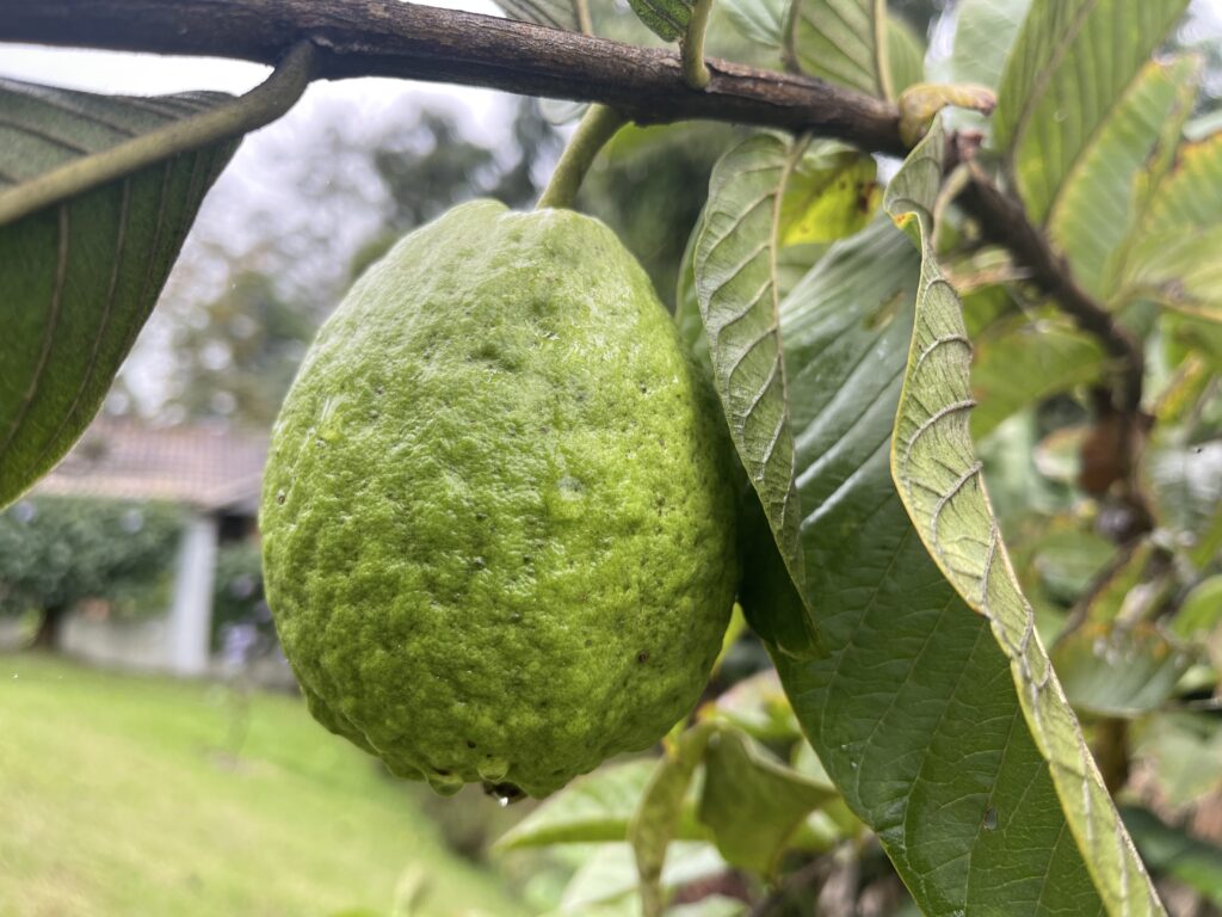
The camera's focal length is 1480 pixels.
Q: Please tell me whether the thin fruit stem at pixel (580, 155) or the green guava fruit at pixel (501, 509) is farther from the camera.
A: thin fruit stem
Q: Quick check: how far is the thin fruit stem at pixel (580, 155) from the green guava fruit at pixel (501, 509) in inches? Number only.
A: 2.8
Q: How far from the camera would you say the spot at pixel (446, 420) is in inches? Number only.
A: 8.3
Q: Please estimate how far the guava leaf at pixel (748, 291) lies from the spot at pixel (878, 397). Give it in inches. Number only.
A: 1.3
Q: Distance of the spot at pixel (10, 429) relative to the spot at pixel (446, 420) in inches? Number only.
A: 2.4
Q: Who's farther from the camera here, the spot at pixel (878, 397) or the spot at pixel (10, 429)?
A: spot at pixel (878, 397)
